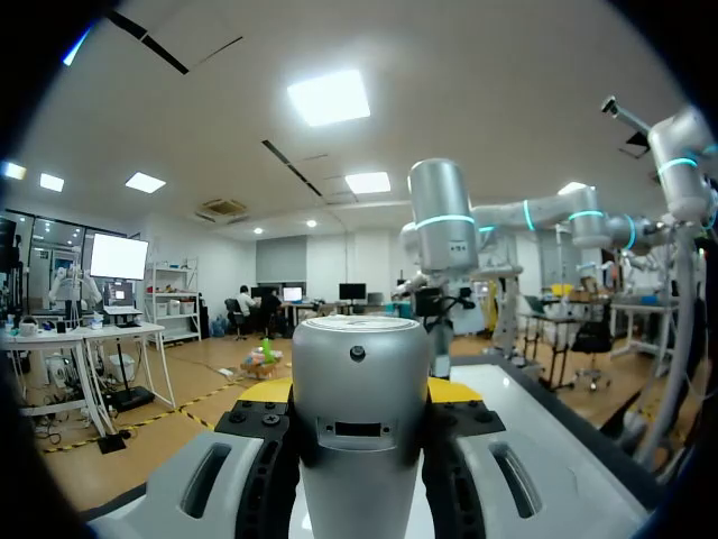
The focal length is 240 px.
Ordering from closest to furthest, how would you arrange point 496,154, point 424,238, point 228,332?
point 424,238, point 496,154, point 228,332

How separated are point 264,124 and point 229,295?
14.010 ft

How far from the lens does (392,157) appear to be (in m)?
2.69

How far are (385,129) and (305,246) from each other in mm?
3687

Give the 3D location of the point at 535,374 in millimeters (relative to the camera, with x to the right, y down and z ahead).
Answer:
(1600, 906, 1665)

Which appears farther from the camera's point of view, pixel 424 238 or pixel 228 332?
pixel 228 332

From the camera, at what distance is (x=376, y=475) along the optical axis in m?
0.06

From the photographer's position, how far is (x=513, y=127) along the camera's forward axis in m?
1.76

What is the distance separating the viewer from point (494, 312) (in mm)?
3907

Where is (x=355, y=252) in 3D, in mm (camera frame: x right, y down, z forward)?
(-210, -561, 5185)

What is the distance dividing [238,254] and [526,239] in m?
6.68

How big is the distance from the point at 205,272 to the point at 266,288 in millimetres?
1480

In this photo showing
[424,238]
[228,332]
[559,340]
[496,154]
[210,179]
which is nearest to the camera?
[424,238]

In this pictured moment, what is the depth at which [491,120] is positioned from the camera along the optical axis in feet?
5.74

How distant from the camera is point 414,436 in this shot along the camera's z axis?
7.1 cm

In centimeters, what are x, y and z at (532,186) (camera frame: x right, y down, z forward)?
(277.0, -150.1, 300.1)

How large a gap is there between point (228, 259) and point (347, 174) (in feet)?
12.11

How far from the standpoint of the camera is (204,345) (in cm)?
357.2

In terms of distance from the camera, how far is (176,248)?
3701mm

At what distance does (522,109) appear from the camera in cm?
145.6

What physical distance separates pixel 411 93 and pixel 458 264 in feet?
6.58

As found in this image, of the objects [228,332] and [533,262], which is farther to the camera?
[228,332]

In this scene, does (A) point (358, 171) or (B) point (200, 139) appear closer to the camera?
(B) point (200, 139)
